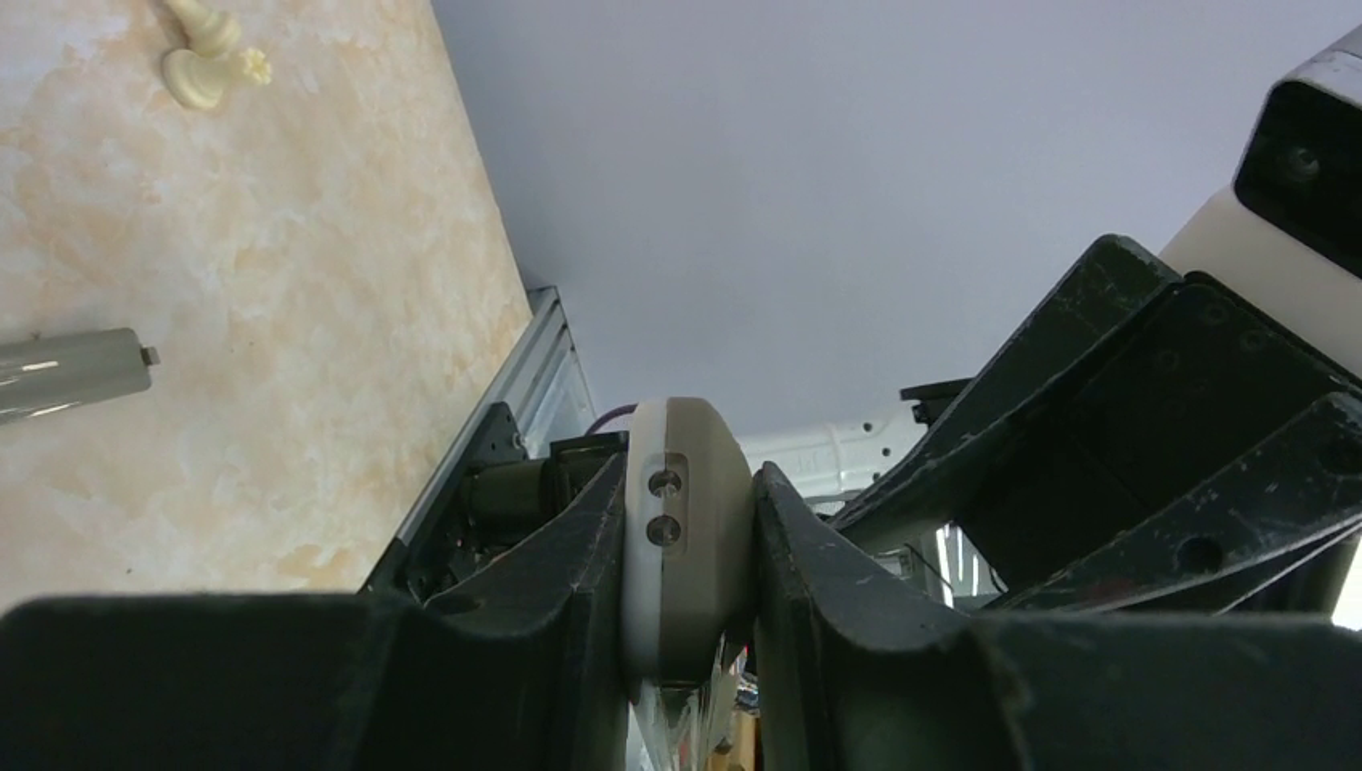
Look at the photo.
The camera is 24.9 centimeters above the work surface.
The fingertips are 22.3 centimeters off the work surface.
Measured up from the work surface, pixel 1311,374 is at 36.2 centimeters.
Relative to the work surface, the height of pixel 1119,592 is 31.2 centimeters.
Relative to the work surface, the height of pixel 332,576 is 0.0 centimeters.
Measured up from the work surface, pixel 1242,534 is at 33.7 centimeters.
